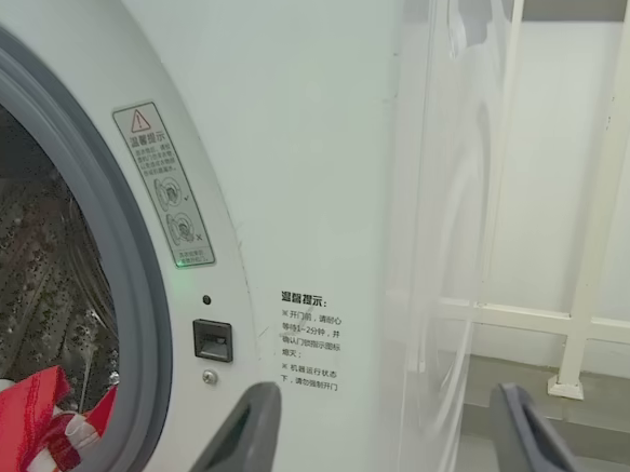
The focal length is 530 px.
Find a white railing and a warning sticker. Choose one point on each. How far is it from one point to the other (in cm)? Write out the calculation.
White railing: at (577, 325), depth: about 104.3 cm
Warning sticker: at (139, 120), depth: about 25.7 cm
Gap in the image plane: about 54.7 cm
Depth gap = 104.3 - 25.7 = 78.6 cm
Straight-line distance = sqrt(gap in the image plane^2 + depth gap^2) = sqrt(54.7^2 + 78.6^2) = 95.8 cm
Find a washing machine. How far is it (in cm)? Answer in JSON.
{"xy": [92, 149], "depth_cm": 27.2}
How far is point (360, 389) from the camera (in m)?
0.244
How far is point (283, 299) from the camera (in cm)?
24.1
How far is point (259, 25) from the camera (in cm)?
20.8
